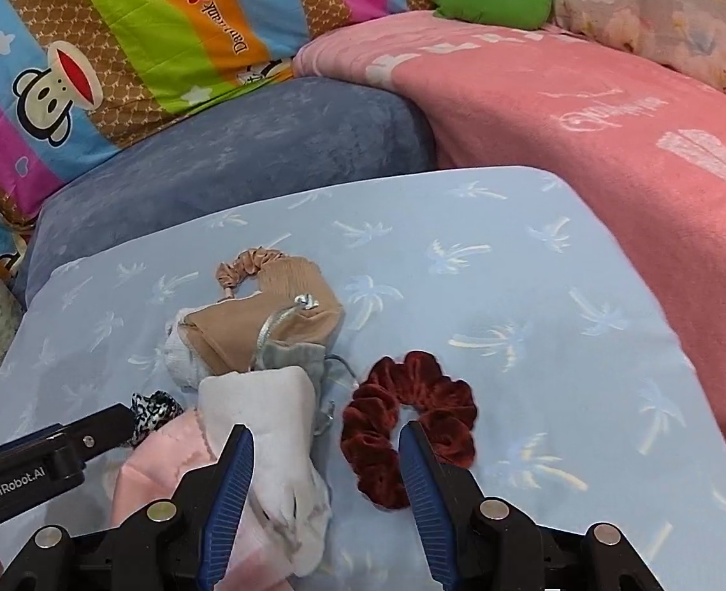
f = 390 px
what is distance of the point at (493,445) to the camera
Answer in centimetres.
about 19.7 centimetres

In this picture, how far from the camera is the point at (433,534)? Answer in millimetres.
about 79 millimetres

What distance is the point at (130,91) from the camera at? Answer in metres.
about 0.644 metres

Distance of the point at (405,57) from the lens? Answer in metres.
about 0.612 metres

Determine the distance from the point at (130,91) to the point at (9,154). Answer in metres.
about 0.290 metres

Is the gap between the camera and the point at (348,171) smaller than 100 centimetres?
yep

